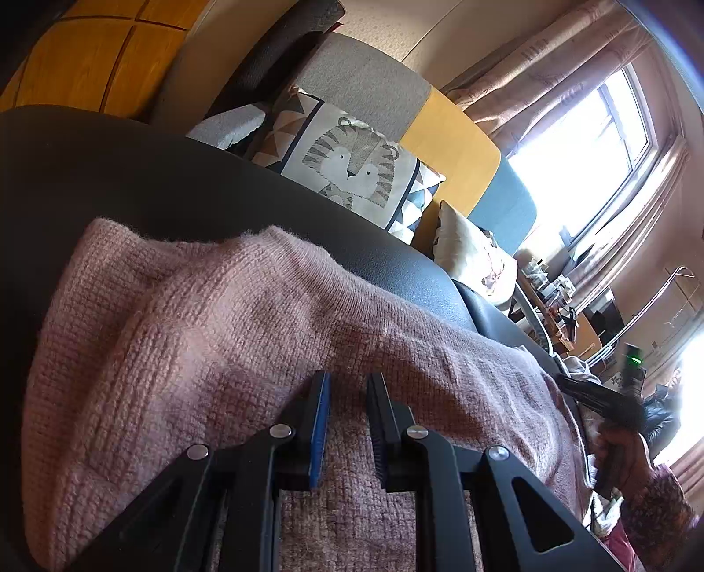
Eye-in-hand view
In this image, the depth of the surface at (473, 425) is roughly 13.1 centimeters.
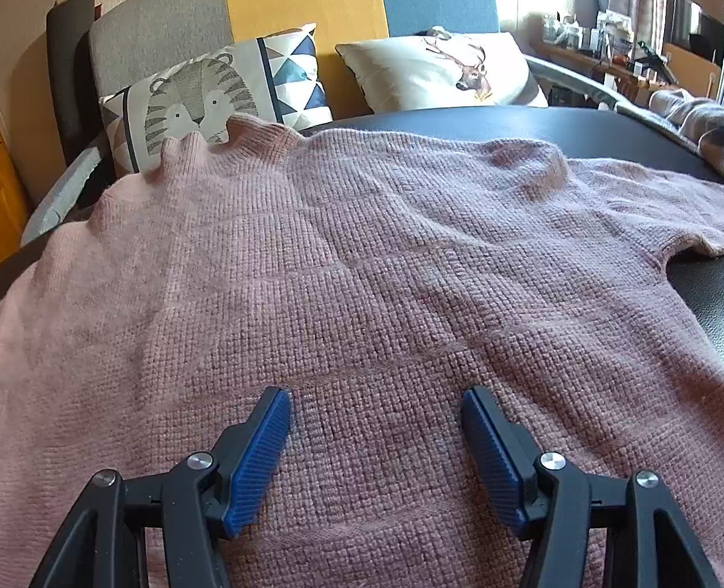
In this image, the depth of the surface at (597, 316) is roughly 13.3 centimeters.
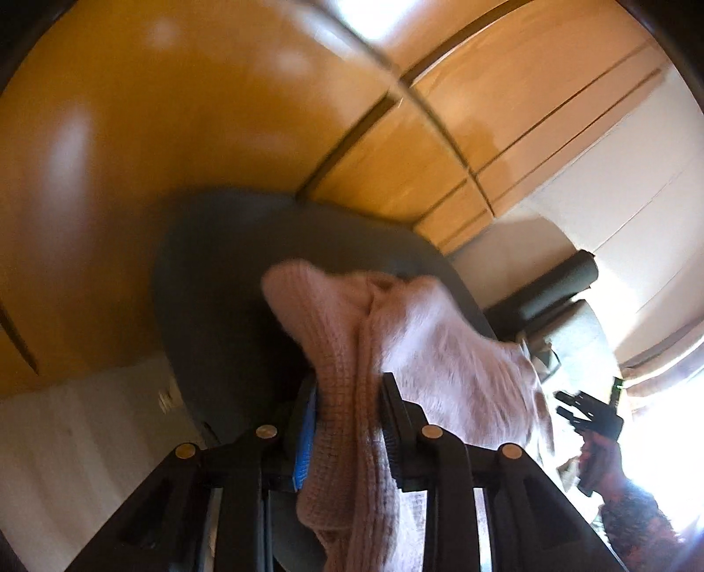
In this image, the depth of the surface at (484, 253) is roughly 114.9 centimeters.
